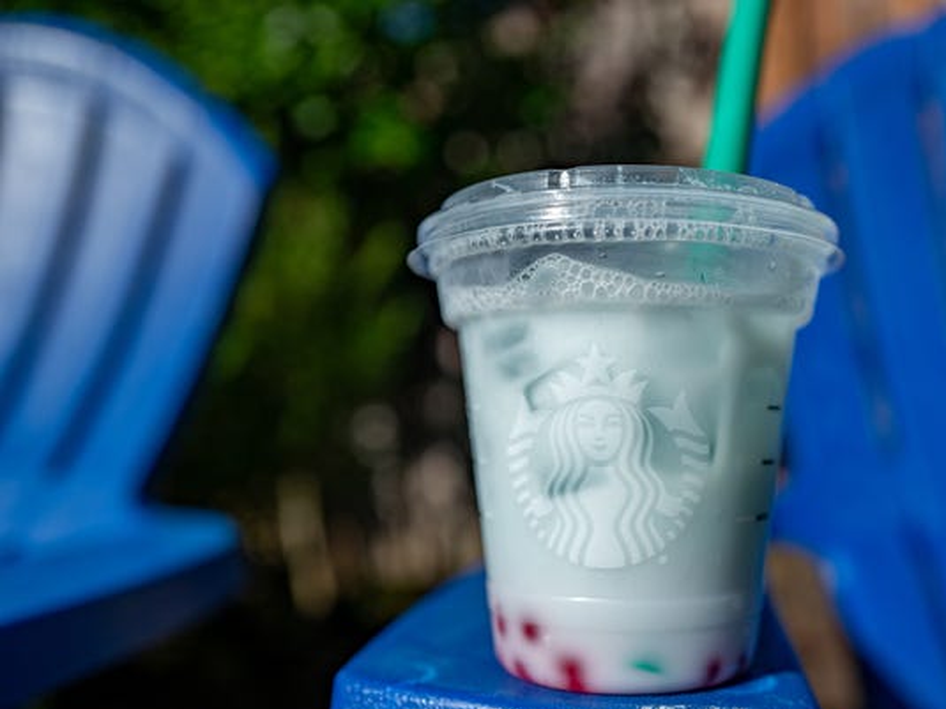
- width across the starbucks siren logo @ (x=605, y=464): 0.048 m
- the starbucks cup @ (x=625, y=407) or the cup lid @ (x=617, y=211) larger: the starbucks cup
